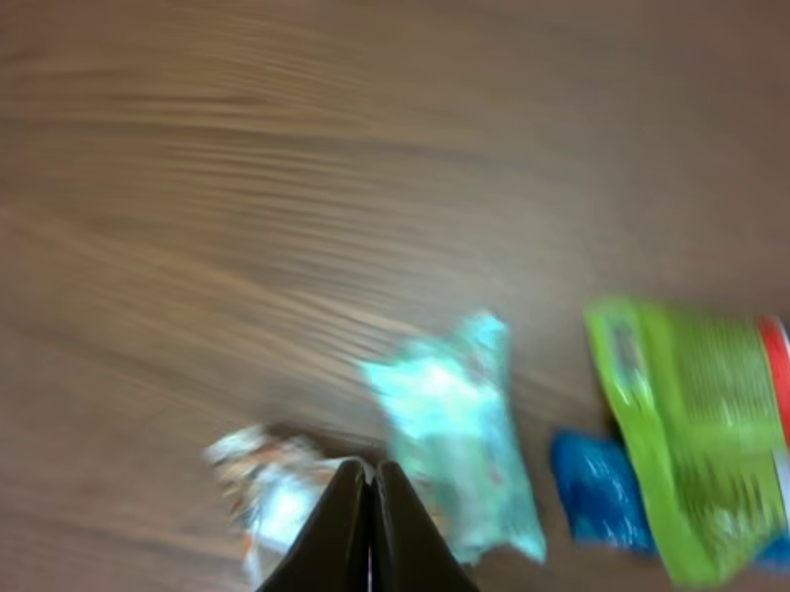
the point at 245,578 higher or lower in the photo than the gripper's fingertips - lower
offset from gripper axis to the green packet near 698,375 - right 16.8 centimetres, then down 7.9 centimetres
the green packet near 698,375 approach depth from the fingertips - 15.8 centimetres
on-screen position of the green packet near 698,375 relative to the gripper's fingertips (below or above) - above
